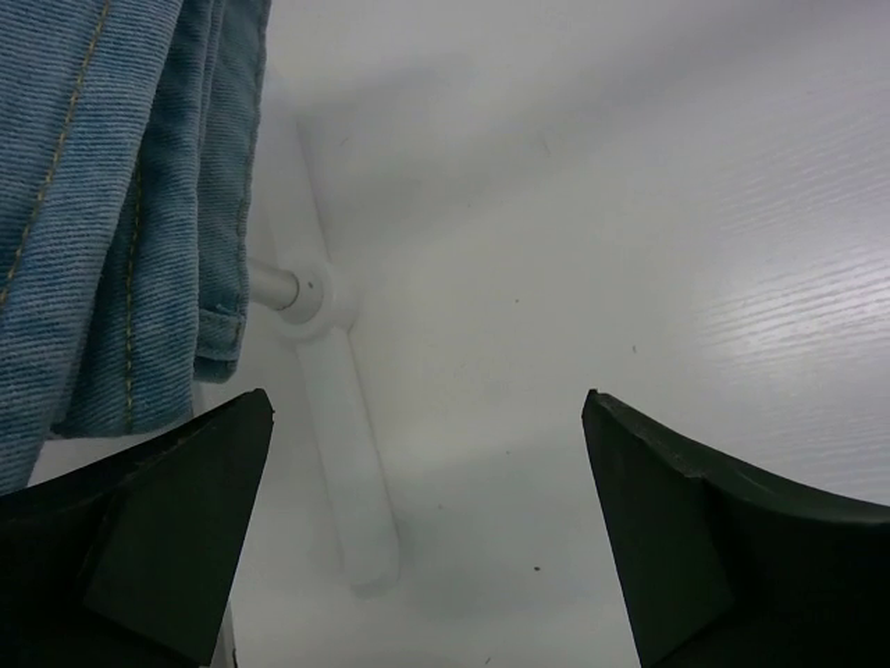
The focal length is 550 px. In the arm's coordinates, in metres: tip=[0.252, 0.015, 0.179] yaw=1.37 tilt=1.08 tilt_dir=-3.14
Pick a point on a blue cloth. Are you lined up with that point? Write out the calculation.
Blue cloth: at (131, 96)
Spot straight below the gripper: (550, 416)
Error right in the image: about -0.028 m
Error up in the image: about 0.054 m
Image right, in the arm's axes = (cos(yaw), sin(yaw)) = (cos(1.37), sin(1.37)) = (0.199, 0.980)
Image up, in the arm's axes = (-sin(yaw), cos(yaw)) = (-0.980, 0.199)
Move = error right * image right + error up * image up = -0.028 * (0.199, 0.980) + 0.054 * (-0.980, 0.199) = (-0.058, -0.017) m
New position = tip + move = (0.252, 0.015) + (-0.058, -0.017) = (0.194, -0.002) m
Length of the move = sqrt((-0.058)^2 + (-0.017)^2) = 0.060 m
Lined up (within 0.02 m)? 0.060 >= 0.02, so no
